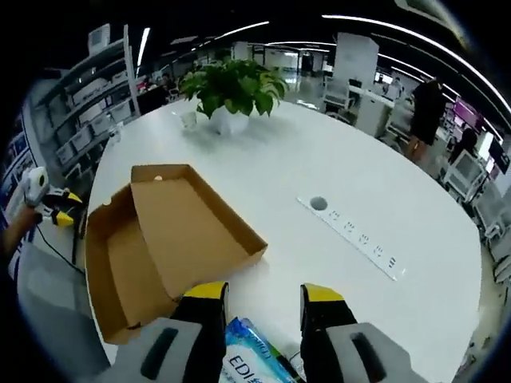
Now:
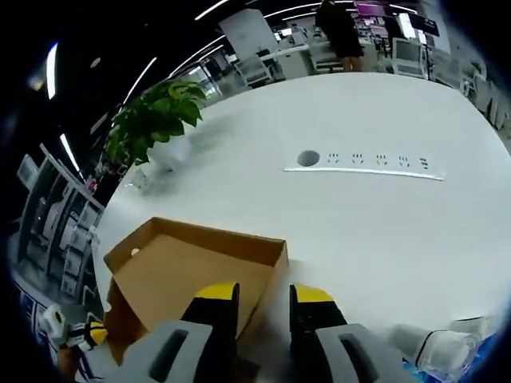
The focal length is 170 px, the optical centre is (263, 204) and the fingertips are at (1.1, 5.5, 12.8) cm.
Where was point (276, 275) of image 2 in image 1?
[246, 263]
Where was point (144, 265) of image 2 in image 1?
[162, 192]
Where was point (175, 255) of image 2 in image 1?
[190, 201]
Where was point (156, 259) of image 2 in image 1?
[172, 196]
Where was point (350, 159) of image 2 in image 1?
[344, 224]
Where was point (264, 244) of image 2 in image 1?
[253, 238]
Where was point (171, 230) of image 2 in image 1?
[194, 181]
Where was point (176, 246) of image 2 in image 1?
[191, 195]
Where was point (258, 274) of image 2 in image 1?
[235, 254]
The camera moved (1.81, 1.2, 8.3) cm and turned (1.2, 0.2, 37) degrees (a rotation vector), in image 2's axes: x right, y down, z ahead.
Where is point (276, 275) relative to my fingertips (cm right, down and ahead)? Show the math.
In image 1: (246, 263)
Lens distortion: too large to triangulate
Estimated depth ≈ 15.9 cm
Right of the camera ≈ 1.4 cm
Down from the camera ≈ 7.1 cm
From the fingertips = (right, down, depth) - fingertips = (1.4, 7.1, 15.9) - (1.1, 5.5, 12.8) = (0.3, 1.6, 3.1) cm
Is that point where the fingertips would close? no
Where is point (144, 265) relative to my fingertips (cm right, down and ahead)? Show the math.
In image 1: (162, 192)
Lens distortion: too large to triangulate
Estimated depth ≈ 22.7 cm
Right of the camera ≈ -20.7 cm
Down from the camera ≈ 10.5 cm
From the fingertips = (right, down, depth) - fingertips = (-20.7, 10.5, 22.7) - (1.1, 5.5, 12.8) = (-21.8, 5.0, 9.9) cm
Is that point where the fingertips would close? no
